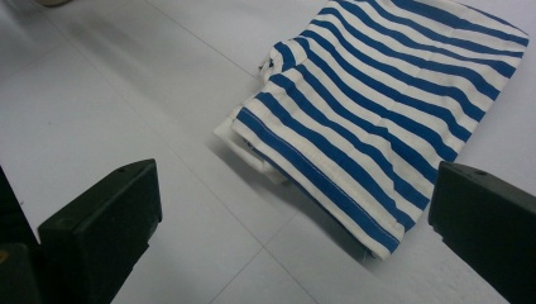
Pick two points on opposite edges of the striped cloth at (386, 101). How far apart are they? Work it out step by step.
True span ≈ 13.9 cm
Endpoints: (294, 38), (458, 150)
Span in the image = √((458 - 294)² + (150 - 38)²) = 199 px
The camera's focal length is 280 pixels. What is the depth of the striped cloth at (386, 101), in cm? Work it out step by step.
Distance = focal length × true span / span in the image = 280 × 13.9 / 199 = 19.6 cm
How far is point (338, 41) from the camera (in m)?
0.219
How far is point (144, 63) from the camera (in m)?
0.262
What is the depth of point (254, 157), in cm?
17.1
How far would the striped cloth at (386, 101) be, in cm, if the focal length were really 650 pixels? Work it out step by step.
Distance = focal length × true span / span in the image = 650 × 13.9 / 199 = 45.4 cm
